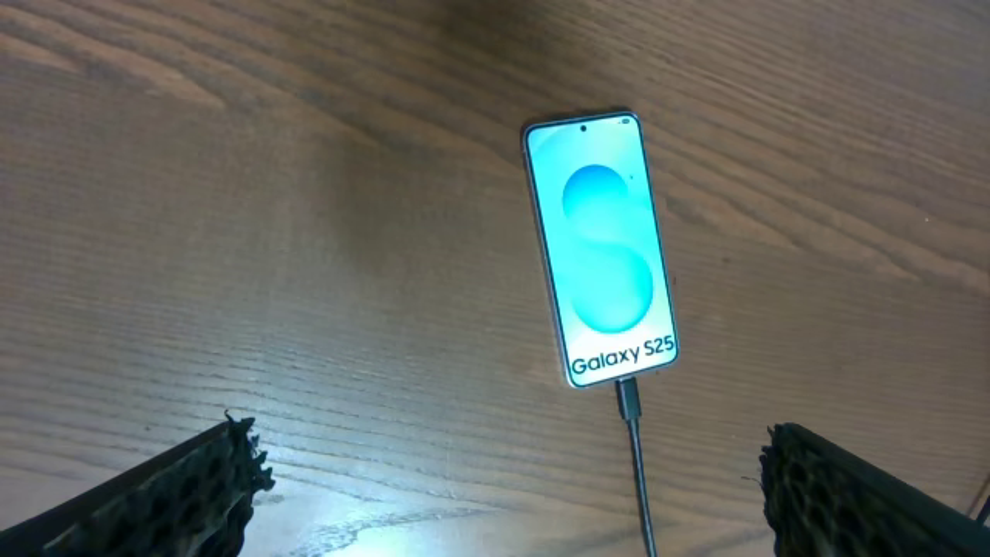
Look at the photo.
Prompt: How long is the phone in actual size?
Response: 5.7 inches

Prompt: Where along the depth axis is the phone, counting from the camera?
Response: 10.8 inches

